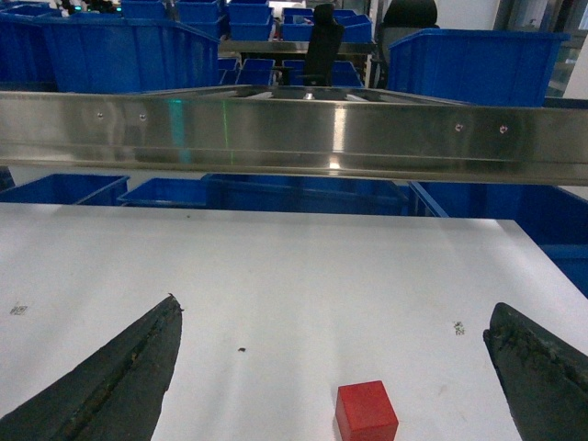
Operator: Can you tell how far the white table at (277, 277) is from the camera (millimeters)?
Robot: It's about 448 mm away.
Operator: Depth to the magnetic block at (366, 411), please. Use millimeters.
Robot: Around 257 mm.
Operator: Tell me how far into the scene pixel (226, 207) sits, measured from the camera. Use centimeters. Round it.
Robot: Roughly 87 cm.
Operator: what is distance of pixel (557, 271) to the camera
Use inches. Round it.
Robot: It's about 19 in away.
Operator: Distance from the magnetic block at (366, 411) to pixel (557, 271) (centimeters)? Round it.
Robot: Around 36 cm.
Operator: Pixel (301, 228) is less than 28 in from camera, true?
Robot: Yep
